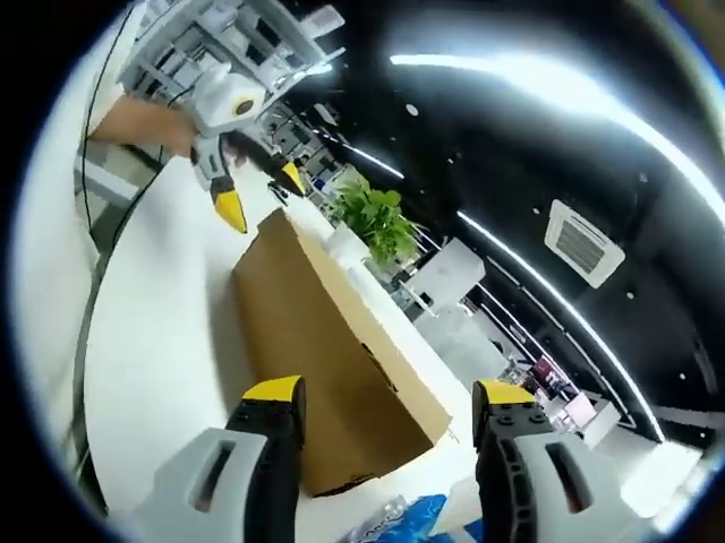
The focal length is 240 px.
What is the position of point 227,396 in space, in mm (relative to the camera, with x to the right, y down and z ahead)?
(-121, 94, 139)

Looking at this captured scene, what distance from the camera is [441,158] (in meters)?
3.303

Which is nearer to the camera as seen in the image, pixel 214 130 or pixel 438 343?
pixel 214 130

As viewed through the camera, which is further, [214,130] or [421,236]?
[421,236]

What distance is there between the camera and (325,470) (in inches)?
4.76

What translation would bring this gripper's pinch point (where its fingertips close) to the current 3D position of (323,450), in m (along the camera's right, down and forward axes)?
(-0.052, 0.065, 0.000)

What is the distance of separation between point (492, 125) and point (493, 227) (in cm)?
203.8

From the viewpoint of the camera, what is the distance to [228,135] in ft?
0.650

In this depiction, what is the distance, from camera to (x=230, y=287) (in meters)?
0.247

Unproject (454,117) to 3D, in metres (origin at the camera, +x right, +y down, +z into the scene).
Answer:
(0.854, -1.888, 2.262)

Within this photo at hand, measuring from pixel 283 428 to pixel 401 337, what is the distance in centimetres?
73.2

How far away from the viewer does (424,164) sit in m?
3.853

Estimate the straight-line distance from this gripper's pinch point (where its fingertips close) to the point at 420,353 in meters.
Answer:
0.739

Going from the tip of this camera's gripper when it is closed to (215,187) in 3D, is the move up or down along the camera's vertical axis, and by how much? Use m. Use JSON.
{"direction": "up", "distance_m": 0.146}

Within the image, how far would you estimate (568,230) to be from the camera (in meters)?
1.932

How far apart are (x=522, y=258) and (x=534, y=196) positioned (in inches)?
59.83

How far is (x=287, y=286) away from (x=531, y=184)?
2812 mm

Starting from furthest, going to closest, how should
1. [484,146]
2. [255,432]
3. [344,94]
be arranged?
[344,94]
[484,146]
[255,432]

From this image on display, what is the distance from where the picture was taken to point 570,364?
3.929 meters

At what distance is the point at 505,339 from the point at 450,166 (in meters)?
3.609

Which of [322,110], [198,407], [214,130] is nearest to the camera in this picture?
[198,407]

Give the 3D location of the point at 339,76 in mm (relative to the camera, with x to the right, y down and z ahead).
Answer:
(-755, -3496, 3002)

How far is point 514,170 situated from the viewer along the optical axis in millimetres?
2213

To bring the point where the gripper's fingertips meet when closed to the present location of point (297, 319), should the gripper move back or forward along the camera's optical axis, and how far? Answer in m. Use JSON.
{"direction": "forward", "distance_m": 0.059}

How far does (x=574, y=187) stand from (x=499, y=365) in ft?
6.203

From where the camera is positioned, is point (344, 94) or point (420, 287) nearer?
point (344, 94)

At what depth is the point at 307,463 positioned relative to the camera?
0.420 feet
